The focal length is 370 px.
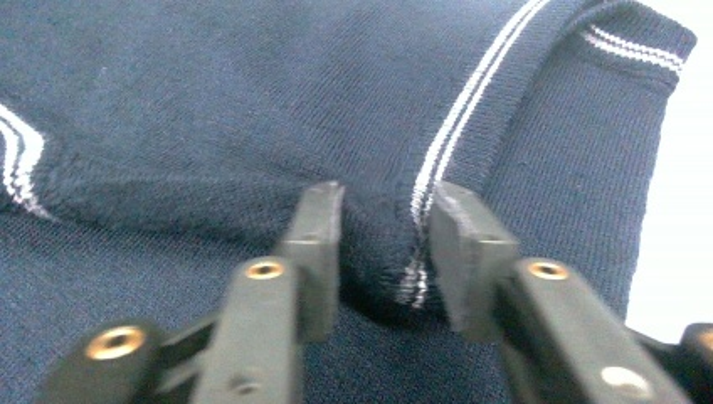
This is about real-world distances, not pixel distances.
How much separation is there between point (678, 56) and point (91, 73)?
0.869ft

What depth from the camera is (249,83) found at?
0.520ft

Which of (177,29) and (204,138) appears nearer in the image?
(204,138)

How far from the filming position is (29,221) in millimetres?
125

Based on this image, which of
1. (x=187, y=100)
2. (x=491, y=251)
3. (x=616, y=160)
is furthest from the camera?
(x=187, y=100)

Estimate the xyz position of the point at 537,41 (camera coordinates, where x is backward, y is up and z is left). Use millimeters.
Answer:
(-143, 63, -72)

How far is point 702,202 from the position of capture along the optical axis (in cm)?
13.4

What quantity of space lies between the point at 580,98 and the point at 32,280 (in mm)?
207

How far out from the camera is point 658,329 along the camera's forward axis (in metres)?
0.09

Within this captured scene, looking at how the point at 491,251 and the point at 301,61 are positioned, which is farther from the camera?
the point at 301,61

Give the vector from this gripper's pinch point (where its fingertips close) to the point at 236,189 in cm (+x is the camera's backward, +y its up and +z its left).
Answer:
(-0.6, 1.1, 4.8)

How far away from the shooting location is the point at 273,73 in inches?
6.36

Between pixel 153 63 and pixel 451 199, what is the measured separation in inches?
6.01

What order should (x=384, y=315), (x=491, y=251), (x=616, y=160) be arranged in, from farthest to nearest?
(x=616, y=160), (x=384, y=315), (x=491, y=251)

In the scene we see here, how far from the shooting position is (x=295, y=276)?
2.71 inches

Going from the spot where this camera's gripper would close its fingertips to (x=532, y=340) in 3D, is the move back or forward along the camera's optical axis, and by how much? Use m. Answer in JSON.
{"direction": "back", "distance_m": 0.053}

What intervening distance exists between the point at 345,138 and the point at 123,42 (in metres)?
0.13

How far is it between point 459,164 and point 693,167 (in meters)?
0.10

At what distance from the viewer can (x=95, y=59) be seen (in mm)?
170

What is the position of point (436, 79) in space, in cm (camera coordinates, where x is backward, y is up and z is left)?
(-14.1, 4.7, -3.1)

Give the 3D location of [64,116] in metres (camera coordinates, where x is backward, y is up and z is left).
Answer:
(-0.151, 0.035, 0.121)

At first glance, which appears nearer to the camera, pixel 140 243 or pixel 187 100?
pixel 140 243

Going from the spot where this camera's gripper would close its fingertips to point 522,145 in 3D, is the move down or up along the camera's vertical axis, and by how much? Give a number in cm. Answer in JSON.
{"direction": "up", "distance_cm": 2.6}

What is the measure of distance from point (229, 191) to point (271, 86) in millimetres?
59

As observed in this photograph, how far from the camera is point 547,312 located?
5.9 centimetres

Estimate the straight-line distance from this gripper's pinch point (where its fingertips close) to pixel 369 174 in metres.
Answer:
0.02

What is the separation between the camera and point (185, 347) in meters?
0.06
